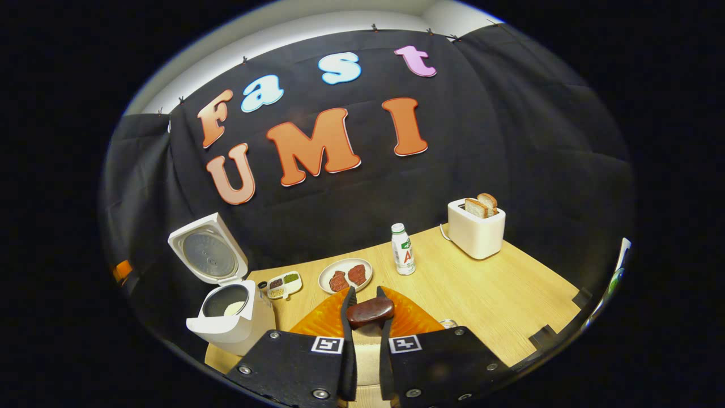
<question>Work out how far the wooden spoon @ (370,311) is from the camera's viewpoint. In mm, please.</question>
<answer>It's about 94 mm away.</answer>
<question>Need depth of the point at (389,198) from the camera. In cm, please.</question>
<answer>I'd estimate 86.2 cm.</answer>
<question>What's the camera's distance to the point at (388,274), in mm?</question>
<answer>583 mm from the camera.</answer>
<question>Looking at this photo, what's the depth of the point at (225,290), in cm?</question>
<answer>About 41.6 cm from the camera.</answer>
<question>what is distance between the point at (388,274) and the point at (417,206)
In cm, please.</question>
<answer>Roughly 44.7 cm.</answer>
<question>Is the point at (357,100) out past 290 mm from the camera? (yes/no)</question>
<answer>Yes.</answer>
